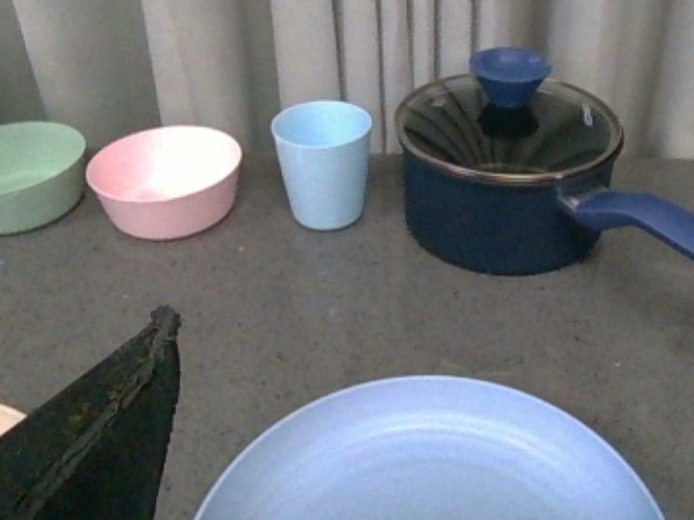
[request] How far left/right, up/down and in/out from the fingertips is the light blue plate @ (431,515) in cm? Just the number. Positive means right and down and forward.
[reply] (-0.9, +27.1, +17.2)
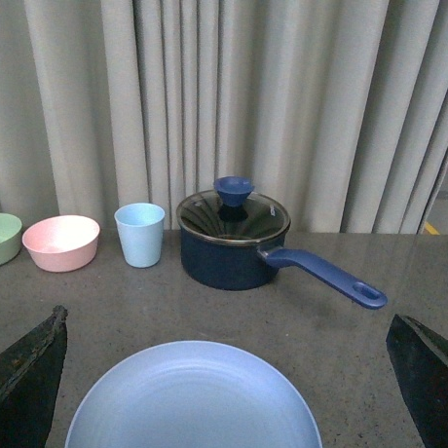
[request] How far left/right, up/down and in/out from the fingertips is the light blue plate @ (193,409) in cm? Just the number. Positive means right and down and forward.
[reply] (-0.8, +27.0, +17.2)
